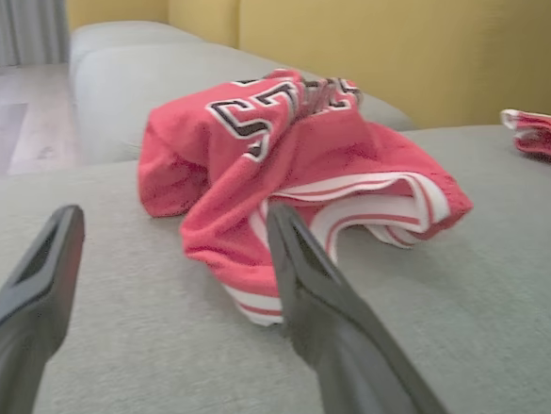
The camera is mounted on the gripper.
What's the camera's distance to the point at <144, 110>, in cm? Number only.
74.6
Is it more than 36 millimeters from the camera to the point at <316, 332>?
yes
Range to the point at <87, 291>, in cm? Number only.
26.3
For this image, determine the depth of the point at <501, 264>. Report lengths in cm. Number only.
33.6
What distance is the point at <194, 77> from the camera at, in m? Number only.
0.946
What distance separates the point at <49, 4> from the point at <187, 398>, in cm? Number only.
368.8
